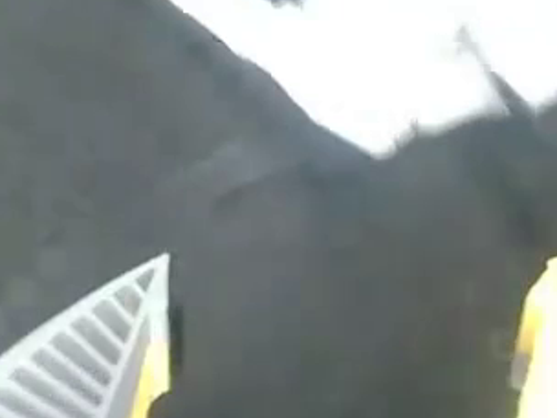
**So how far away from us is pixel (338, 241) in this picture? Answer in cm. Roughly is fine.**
22 cm

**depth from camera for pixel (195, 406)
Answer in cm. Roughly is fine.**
22 cm

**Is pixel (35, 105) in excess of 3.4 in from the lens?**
Yes

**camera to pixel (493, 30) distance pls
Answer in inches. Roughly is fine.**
9 in

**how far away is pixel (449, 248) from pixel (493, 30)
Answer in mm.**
59 mm

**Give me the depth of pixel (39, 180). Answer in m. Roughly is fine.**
0.20 m

